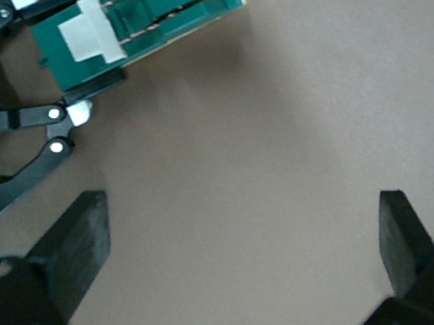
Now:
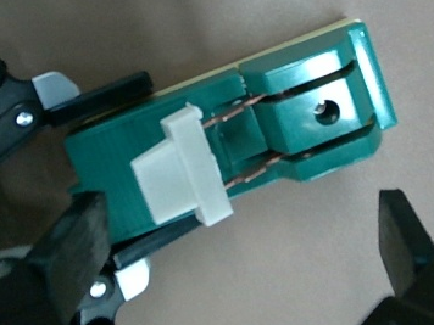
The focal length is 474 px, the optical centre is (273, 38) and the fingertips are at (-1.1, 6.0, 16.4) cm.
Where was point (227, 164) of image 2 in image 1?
[123, 30]
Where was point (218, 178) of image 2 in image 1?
[113, 35]
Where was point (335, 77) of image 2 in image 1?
out of view
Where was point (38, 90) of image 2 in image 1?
out of view
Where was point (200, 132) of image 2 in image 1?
[98, 6]
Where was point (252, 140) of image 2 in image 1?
[141, 17]
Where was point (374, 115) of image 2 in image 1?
out of view
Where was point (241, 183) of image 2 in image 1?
[131, 39]
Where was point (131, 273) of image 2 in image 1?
[76, 108]
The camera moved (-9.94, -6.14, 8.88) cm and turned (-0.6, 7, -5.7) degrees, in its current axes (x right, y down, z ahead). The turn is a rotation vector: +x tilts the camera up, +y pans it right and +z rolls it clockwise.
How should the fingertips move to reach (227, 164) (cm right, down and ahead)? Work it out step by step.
Match in image 1: (123, 30)
Lens distortion: small
With the camera's turn undone = (123, 30) rotated by (0.6, -7, 5.7) degrees = (58, 6)
Disparity in x = 58 - 227 = -169 px
Pixels from centre = 58 - 273 = -215 px
Depth = (focal length · move right - pixels from centre · move ahead) / disparity = (474 · (-9.94) - (-215) · 8.88) / (-169) = (-4711.56 - (-1909.2)) / (-169) = -2802.36 / (-169) = 16.6 cm
Right of the camera = (x - centre x) · depth / focal length = (227 - 273) · 16.6 / 474 = -1.6 cm
Down from the camera = (y - centre y) · depth / focal length = (164 - 38) · 16.6 / 474 = 4.4 cm
Offset = (right, down, depth) - fingertips = (-1.6, 4.4, 16.6) - (-1.1, 6.0, 16.4) = (-0.5, -1.6, 0.2) cm
Is that point where the fingertips would close? maybe
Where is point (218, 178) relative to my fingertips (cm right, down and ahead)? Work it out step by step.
Match in image 1: (113, 35)
Lens distortion: small
With the camera's turn undone = (113, 35) rotated by (0.6, -7, 5.7) degrees = (47, 10)
Disparity in x = 47 - 218 = -171 px
Pixels from centre = 47 - 273 = -226 px
Depth = (focal length · move right - pixels from centre · move ahead) / disparity = (474 · (-9.94) - (-226) · 8.88) / (-171) = (-4711.56 - (-2006.88)) / (-171) = -2704.68 / (-171) = 15.8 cm
Right of the camera = (x - centre x) · depth / focal length = (218 - 273) · 15.8 / 474 = -1.8 cm
Down from the camera = (y - centre y) · depth / focal length = (178 - 38) · 15.8 / 474 = 4.7 cm
Offset = (right, down, depth) - fingertips = (-1.8, 4.7, 15.8) - (-1.1, 6.0, 16.4) = (-0.7, -1.3, -0.6) cm
Is that point where the fingertips would close? maybe
